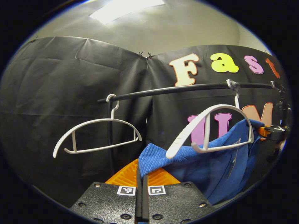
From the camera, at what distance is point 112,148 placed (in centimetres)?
28.4

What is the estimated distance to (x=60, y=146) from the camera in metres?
0.288

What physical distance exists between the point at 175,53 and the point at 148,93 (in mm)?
817

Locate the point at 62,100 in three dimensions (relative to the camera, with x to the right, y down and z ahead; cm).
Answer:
(-39.3, -6.0, 32.4)

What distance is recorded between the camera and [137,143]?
703mm

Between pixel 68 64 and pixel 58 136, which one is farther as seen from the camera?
pixel 68 64

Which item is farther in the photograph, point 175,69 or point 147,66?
point 147,66

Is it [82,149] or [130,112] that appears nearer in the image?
[82,149]

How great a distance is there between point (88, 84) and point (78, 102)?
0.133m

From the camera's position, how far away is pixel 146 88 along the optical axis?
2.735ft

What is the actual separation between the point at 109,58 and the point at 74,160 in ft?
2.509

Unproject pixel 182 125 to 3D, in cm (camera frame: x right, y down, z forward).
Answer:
(23.8, 11.0, 68.6)

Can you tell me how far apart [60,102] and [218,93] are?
2.977 ft

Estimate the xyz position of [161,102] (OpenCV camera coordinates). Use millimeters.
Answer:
(96, -88, 807)

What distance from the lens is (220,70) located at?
1.765ft

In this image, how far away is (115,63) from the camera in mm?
623

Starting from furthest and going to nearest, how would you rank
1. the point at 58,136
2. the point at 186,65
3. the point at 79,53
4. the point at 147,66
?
1. the point at 147,66
2. the point at 186,65
3. the point at 79,53
4. the point at 58,136

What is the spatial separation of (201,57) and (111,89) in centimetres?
76.2

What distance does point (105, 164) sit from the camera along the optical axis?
17.49 inches

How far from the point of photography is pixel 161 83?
82.6 centimetres

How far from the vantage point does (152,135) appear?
80.4cm

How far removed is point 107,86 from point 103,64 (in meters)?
0.187

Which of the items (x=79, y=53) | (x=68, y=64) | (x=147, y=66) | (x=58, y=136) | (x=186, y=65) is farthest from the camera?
(x=147, y=66)
